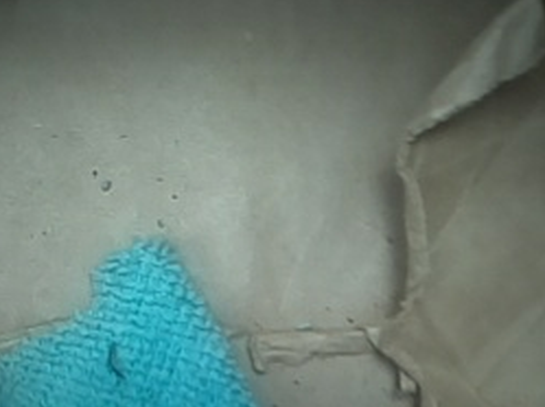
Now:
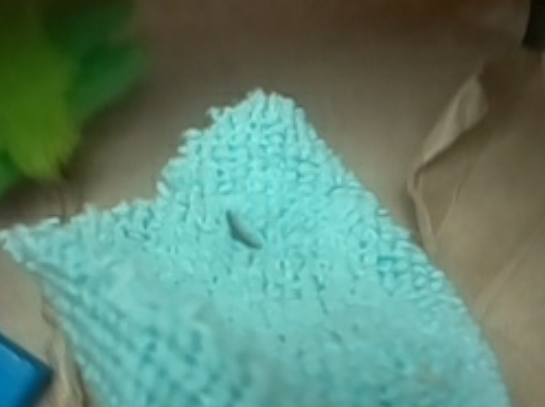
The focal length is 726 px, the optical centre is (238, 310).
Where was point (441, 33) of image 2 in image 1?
out of view
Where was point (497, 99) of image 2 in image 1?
out of view
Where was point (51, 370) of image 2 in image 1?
out of view
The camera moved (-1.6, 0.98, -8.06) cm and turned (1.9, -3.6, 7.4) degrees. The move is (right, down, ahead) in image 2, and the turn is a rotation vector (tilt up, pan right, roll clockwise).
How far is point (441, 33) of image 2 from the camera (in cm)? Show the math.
In image 1: out of view, so can't triangulate
Depth ≈ 21.3 cm
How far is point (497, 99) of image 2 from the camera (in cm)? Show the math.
In image 1: out of view, so can't triangulate
Depth ≈ 21.0 cm
